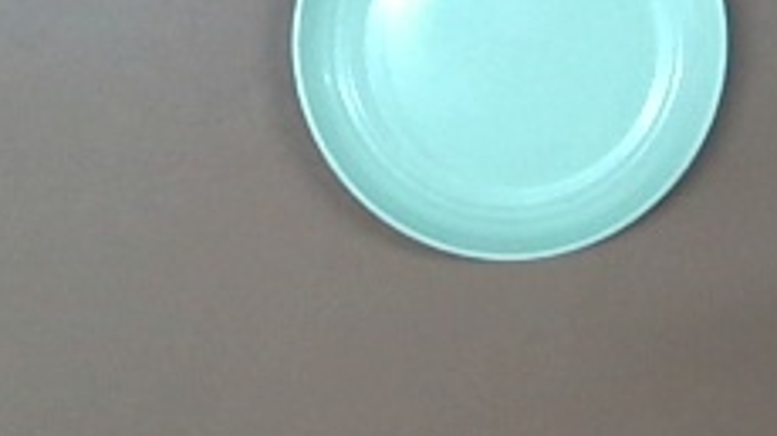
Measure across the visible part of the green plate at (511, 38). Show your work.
Physical span ≈ 20.1 cm
Edges: (292, 43), (728, 43)
Span in the image = 728 − 292 = 436 px
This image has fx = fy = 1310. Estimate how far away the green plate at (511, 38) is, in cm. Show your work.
Distance = focal length × physical span / span in the image = 1310 × 20.1 / 436 = 60.4 cm
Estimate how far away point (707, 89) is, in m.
0.607
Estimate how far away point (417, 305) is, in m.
0.647
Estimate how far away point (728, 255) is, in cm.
64.1
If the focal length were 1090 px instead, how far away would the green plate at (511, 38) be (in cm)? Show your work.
Distance = focal length × physical span / span in the image = 1090 × 20.1 / 436 = 50.2 cm
